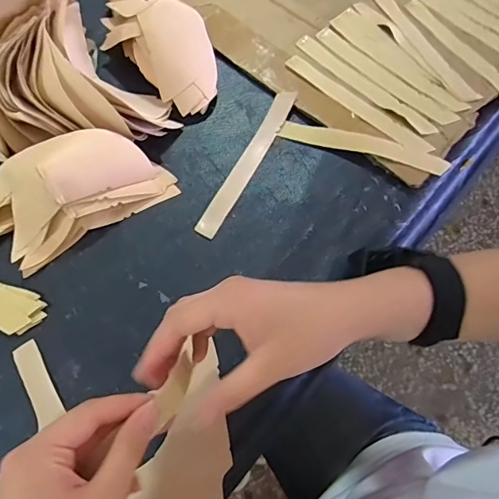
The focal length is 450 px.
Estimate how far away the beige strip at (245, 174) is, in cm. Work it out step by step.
Edges: (291, 92), (201, 236)
True span: about 16.7 cm
Apparent span = sqrt((291 - 201)^2 + (236 - 92)^2) = 170 px
Distance = focal length * true span / apparent span = 450 * 16.7 / 170 = 44.2 cm
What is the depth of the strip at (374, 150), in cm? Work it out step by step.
Edges: (282, 126), (449, 166)
True span: about 16.9 cm
Apparent span = sqrt((449 - 282)^2 + (166 - 126)^2) = 172 px
Distance = focal length * true span / apparent span = 450 * 16.9 / 172 = 44.2 cm
